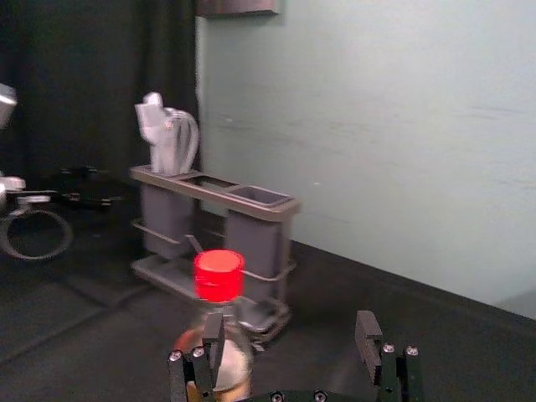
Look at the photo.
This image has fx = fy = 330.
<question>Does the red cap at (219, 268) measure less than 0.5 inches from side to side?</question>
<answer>no</answer>
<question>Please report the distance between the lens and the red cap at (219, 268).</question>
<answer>approx. 19.7 centimetres</answer>
